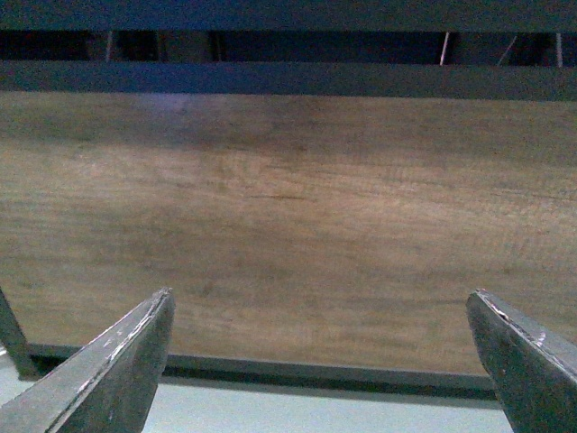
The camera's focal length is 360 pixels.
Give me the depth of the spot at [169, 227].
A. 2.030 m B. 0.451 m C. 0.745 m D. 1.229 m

B. 0.451 m

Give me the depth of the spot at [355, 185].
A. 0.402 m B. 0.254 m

A. 0.402 m

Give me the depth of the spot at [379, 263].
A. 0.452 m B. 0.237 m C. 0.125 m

A. 0.452 m

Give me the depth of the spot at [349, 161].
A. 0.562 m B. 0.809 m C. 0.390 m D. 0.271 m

C. 0.390 m

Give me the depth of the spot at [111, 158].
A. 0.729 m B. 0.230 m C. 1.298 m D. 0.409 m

D. 0.409 m

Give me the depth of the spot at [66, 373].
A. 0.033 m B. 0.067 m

B. 0.067 m

